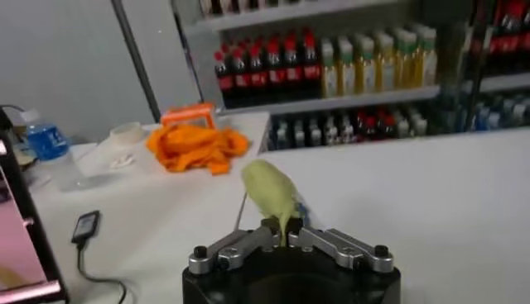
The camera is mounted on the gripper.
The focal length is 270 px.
wondering how long the cloth @ column 186, row 145 is
Use inches. Round it. Answer in JSON.
Answer:
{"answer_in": 10}
